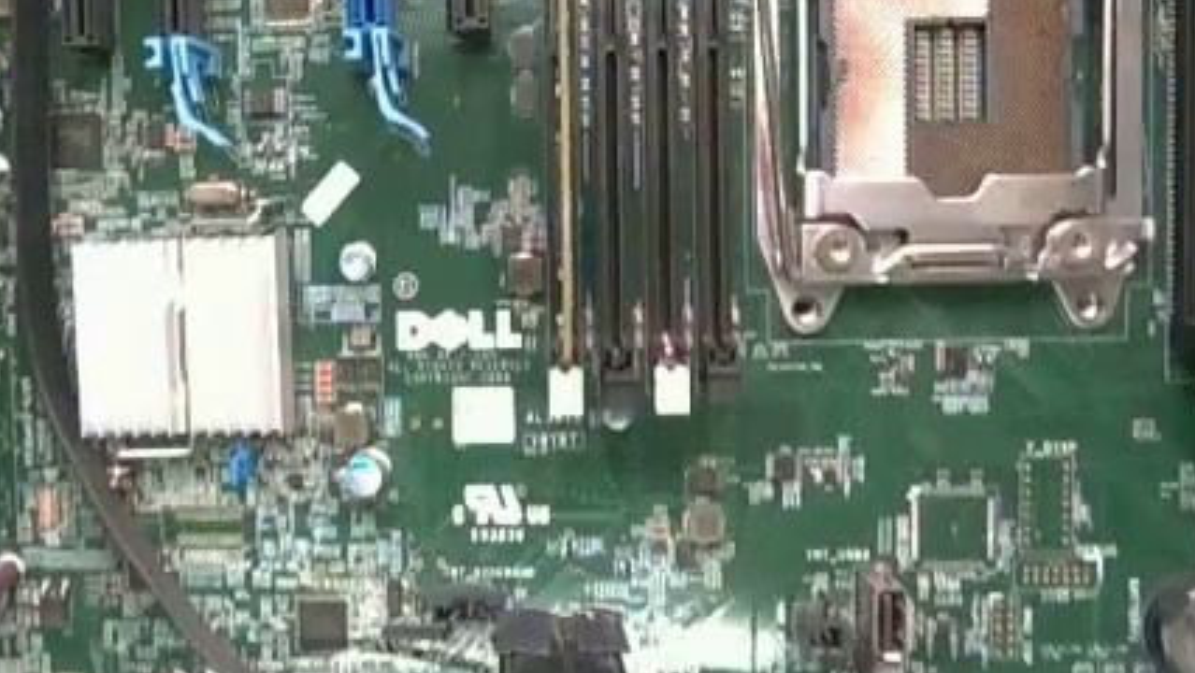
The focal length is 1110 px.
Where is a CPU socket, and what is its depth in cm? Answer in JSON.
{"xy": [949, 21], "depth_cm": 22.0}
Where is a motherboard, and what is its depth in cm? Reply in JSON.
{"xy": [618, 133], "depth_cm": 22.8}
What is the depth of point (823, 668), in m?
0.23
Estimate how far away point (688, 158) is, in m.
0.23
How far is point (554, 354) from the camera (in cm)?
22.8
